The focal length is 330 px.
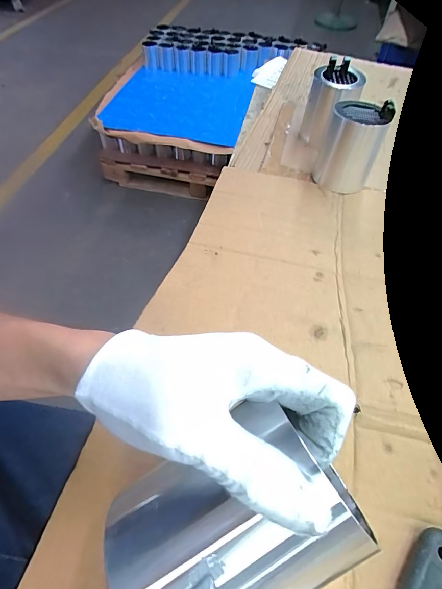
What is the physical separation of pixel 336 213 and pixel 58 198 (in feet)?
5.18

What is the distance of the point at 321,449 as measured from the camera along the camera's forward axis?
0.452ft

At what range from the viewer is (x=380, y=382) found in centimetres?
28.0

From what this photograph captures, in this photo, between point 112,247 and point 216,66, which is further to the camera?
point 216,66

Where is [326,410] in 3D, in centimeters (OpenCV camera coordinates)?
(4.5, 4.9, 13.9)

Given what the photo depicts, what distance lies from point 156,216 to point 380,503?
60.66 inches

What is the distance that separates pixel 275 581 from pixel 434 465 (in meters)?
0.17

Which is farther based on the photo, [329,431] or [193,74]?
[193,74]

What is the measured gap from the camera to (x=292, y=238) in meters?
0.46

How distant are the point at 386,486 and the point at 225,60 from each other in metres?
2.16

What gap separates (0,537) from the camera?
287 millimetres

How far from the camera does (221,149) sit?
146.9cm

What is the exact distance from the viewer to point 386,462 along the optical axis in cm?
24.7

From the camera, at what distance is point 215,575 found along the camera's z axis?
0.441 ft

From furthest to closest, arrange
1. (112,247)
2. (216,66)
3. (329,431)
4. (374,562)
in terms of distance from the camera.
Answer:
(216,66) → (112,247) → (374,562) → (329,431)

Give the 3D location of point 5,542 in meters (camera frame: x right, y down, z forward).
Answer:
(-0.190, 0.219, 0.288)

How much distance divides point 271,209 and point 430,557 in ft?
1.41

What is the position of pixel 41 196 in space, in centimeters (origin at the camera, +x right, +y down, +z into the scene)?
(-92.4, -50.2, 167.5)

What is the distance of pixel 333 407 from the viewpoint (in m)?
0.14

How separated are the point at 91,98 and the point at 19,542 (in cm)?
261.2

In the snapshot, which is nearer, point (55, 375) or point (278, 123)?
point (55, 375)

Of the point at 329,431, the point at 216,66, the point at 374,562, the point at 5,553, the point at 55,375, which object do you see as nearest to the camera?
the point at 329,431

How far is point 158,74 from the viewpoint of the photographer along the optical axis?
6.473ft
